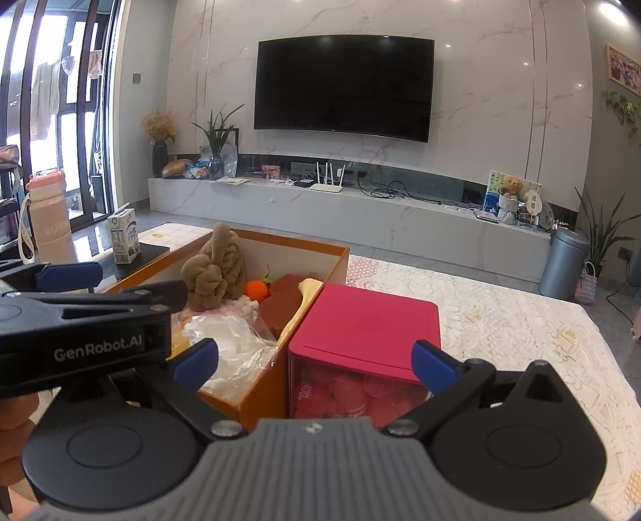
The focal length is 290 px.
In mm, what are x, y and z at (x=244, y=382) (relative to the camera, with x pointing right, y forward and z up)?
(-50, 192, -76)

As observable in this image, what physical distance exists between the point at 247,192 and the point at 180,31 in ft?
5.801

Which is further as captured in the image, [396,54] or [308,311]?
[396,54]

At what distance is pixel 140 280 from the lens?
0.307 m

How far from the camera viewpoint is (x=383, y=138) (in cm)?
174.1

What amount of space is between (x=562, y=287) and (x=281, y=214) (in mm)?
1807

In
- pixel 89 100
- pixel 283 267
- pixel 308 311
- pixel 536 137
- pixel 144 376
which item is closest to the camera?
pixel 144 376

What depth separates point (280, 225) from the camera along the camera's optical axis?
1.979 m

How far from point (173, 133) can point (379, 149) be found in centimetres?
173.8

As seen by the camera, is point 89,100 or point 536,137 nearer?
point 536,137

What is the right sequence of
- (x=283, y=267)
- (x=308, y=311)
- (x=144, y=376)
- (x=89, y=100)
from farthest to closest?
(x=89, y=100) → (x=283, y=267) → (x=308, y=311) → (x=144, y=376)

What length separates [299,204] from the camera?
1875 millimetres

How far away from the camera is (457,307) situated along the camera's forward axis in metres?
0.496

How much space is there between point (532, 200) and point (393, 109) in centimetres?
102.8

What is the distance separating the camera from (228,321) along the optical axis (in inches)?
8.44

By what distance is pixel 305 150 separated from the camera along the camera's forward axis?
6.409 feet

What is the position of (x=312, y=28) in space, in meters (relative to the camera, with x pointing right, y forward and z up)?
(-0.035, 1.545, 1.652)

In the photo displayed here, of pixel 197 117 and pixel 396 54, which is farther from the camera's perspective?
pixel 197 117

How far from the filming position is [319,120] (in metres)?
1.747

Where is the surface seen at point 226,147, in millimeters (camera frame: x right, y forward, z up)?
(-698, 2092, 950)

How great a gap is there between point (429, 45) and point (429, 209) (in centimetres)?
102.6

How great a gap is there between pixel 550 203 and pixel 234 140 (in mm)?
2289

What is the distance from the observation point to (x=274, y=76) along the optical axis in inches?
67.02
